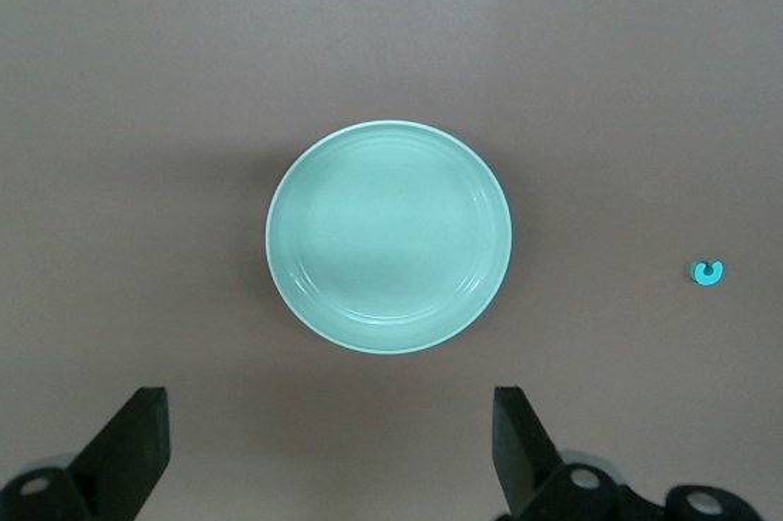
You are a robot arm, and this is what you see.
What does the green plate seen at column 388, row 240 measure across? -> I'd estimate 19.9 cm.
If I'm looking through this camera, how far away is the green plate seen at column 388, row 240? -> 46.6 cm from the camera.
